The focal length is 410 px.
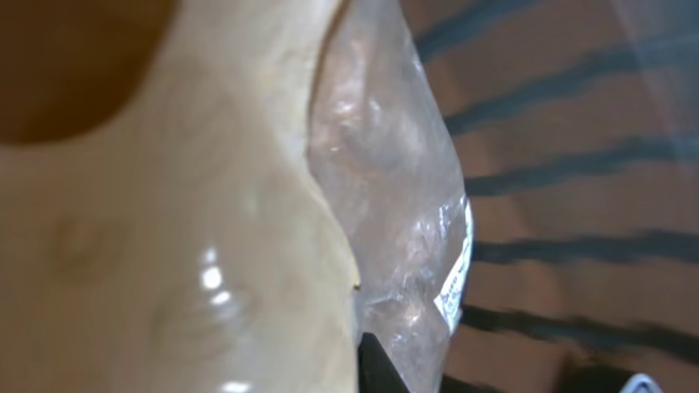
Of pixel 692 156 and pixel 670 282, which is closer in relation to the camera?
pixel 692 156

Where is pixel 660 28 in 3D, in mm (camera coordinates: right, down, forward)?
(290, -157, 382)

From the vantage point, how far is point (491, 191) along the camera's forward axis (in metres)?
0.51

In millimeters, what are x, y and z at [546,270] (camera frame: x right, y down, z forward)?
(254, 95, 522)

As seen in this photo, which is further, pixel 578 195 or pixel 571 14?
pixel 578 195

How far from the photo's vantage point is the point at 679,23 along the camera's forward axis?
37.3 centimetres

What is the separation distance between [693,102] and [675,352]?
313 mm

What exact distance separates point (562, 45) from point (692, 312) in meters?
0.35

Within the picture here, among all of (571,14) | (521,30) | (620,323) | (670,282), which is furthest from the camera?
(620,323)

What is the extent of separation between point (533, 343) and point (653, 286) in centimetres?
16.0

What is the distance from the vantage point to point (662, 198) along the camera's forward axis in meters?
0.46

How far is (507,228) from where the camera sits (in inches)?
20.21

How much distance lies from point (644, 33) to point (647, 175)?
0.15 metres

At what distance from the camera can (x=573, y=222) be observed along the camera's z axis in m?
0.51

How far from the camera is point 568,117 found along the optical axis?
1.521ft

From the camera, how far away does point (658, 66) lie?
399 millimetres

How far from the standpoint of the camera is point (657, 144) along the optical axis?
1.424 ft

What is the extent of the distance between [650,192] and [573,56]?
179 mm

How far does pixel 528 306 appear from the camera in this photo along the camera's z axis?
0.51 metres

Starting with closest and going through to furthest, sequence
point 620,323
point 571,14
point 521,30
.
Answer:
point 571,14 → point 521,30 → point 620,323

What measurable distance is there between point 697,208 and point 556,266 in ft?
0.52

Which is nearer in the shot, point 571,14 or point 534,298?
point 571,14

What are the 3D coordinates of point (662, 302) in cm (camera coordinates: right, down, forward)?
(38.5, 13.1, 49.6)
